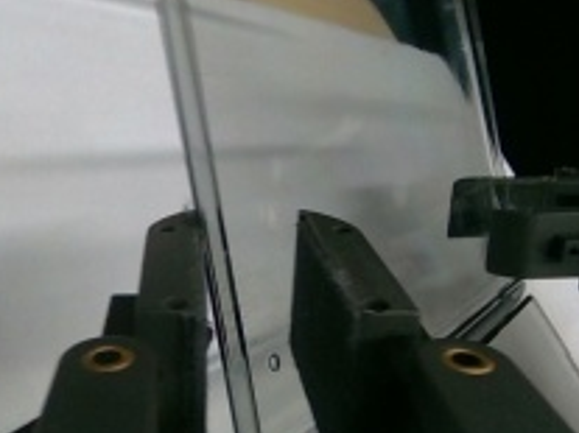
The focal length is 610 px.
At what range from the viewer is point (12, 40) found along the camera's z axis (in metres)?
0.169

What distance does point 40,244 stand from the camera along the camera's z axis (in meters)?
0.141

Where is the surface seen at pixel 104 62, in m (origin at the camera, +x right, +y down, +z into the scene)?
(-0.062, -0.052, 0.198)

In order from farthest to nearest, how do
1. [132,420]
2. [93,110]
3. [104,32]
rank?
1. [104,32]
2. [93,110]
3. [132,420]

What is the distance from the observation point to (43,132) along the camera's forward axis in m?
0.161

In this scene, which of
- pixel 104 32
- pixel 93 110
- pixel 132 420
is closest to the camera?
pixel 132 420

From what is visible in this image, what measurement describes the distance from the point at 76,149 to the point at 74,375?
4.58 inches

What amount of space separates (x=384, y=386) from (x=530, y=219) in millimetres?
155

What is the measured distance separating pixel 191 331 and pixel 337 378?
2.2 cm

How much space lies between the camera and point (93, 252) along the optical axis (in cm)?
15.3

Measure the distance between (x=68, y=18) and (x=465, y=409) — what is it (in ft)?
0.592

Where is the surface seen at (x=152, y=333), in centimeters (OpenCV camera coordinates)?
(-1.8, 1.5, 7.6)

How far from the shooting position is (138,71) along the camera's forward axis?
0.209 metres

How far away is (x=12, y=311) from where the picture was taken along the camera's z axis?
12.7cm

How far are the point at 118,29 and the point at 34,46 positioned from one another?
0.043 m

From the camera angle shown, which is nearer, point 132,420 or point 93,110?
point 132,420

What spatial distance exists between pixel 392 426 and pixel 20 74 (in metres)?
0.141

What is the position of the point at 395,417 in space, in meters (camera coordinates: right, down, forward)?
(0.013, 0.025, 0.079)

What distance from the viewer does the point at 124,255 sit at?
161mm

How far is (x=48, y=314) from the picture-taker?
5.25 inches

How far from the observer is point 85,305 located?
0.467 feet
